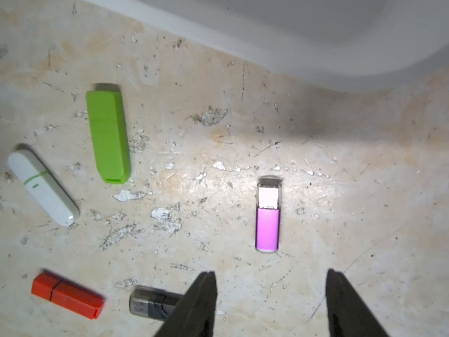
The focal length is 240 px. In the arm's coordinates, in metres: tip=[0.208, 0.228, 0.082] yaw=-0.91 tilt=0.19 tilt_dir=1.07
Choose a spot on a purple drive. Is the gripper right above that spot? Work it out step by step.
Purple drive: at (268, 184)
Spot straight below the gripper: (270, 197)
Gap right in the picture ≈ -0.002 m
Gap up in the picture ≈ 0.008 m
Picture right, in the arm's axes = (cos(yaw), sin(yaw)) = (cos(-0.91), sin(-0.91)) = (0.614, -0.790)
Picture up, in the arm's axes = (-sin(yaw), cos(yaw)) = (0.790, 0.614)
Move = gap right × picture right + gap up × picture up = -0.002 × (0.614, -0.790) + 0.008 × (0.790, 0.614) = (0.005, 0.006) m
Goal = tip + move = (0.208, 0.228) + (0.005, 0.006) = (0.213, 0.234) m
Length of the move = √(0.005² + 0.006²) = 0.008 m
Lined up (within 0.02 m)? 0.008 < 0.02, so yes
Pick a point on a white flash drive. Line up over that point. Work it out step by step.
White flash drive: at (26, 166)
Spot straight below the gripper: (270, 197)
Gap right in the picture ≈ -0.168 m
Gap up in the picture ≈ 0.017 m
Picture right, in the arm's axes = (cos(yaw), sin(yaw)) = (cos(-0.91), sin(-0.91)) = (0.614, -0.790)
Picture up, in the arm's axes = (-sin(yaw), cos(yaw)) = (0.790, 0.614)
Move = gap right × picture right + gap up × picture up = -0.168 × (0.614, -0.790) + 0.017 × (0.790, 0.614) = (-0.090, 0.143) m
Goal = tip + move = (0.208, 0.228) + (-0.090, 0.143) = (0.118, 0.371) m
Length of the move = √((-0.090)² + 0.143²) = 0.169 m
Lined up before the move (within 0.02 m)? 0.169 ≥ 0.02, so no
